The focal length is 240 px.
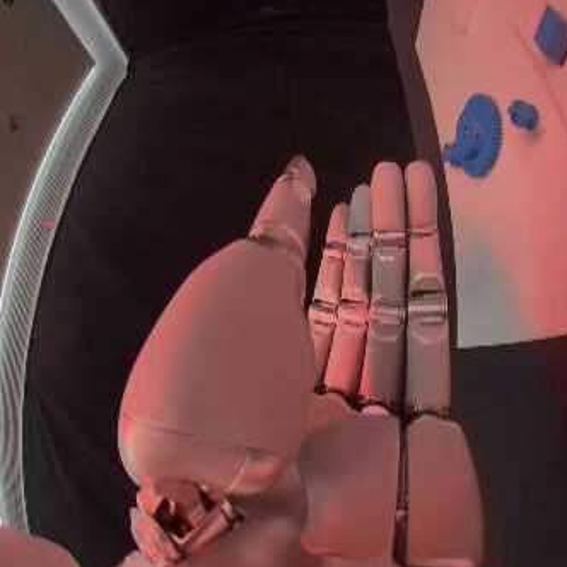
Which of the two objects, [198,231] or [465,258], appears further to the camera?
[198,231]

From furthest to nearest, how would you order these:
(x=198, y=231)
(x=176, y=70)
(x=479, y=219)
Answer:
1. (x=176, y=70)
2. (x=198, y=231)
3. (x=479, y=219)

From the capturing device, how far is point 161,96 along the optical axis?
93.3 centimetres

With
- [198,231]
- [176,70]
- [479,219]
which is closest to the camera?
[479,219]

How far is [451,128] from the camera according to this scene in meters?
0.196

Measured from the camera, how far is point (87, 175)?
0.924 meters

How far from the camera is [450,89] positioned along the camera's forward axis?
18.5 cm

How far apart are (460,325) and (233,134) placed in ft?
2.708

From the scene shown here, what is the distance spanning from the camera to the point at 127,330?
0.675 m

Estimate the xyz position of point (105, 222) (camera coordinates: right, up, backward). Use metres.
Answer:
(-0.775, 0.195, -0.805)

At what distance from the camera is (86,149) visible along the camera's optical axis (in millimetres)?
979

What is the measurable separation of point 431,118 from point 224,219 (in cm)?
58.5

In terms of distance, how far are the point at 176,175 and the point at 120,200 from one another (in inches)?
11.98

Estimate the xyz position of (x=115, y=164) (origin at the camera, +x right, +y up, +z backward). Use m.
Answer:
(-0.822, 0.447, -0.880)

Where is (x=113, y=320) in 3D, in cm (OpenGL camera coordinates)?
(-60.9, -11.9, -69.6)

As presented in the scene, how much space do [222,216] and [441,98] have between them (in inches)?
24.31

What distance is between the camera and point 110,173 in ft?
2.869

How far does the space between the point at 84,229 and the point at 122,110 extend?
617mm

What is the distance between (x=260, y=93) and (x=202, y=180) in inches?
14.78

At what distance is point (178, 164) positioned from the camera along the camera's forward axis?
2.563 feet

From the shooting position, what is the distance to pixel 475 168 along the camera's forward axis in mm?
150

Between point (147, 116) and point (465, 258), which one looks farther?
point (147, 116)
